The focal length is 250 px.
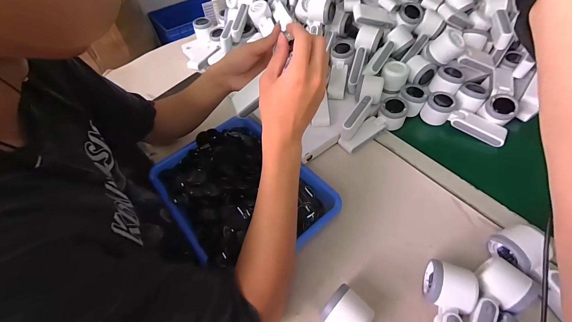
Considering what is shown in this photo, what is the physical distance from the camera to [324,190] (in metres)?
0.468

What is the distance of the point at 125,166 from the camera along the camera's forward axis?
0.498 m

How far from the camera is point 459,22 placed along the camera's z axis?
60.7cm

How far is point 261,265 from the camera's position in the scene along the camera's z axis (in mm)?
305

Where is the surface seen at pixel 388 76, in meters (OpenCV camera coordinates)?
(0.230, -0.189, 0.569)

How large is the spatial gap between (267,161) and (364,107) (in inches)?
11.62

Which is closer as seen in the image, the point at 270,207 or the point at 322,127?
the point at 270,207

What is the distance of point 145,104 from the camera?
1.687 ft

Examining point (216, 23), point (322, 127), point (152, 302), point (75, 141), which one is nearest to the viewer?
point (152, 302)

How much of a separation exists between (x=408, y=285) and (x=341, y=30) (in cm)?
57.9

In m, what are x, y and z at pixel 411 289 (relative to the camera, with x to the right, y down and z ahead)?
(0.187, 0.192, 0.378)

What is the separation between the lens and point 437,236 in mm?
431

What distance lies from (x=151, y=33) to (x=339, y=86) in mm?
1839

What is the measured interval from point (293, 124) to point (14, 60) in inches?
10.58

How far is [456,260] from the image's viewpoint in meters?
0.404

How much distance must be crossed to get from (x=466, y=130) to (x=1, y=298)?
69.5cm

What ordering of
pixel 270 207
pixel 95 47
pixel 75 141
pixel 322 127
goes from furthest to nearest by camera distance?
pixel 95 47
pixel 322 127
pixel 75 141
pixel 270 207

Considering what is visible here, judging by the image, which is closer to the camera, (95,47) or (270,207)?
(270,207)

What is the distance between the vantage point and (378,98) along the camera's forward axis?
558 mm

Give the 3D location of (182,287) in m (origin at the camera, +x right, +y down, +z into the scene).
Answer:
(-0.108, 0.131, 0.263)

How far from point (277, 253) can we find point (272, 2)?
677mm

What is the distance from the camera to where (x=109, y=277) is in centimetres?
22.0

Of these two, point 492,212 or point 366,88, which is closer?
point 492,212
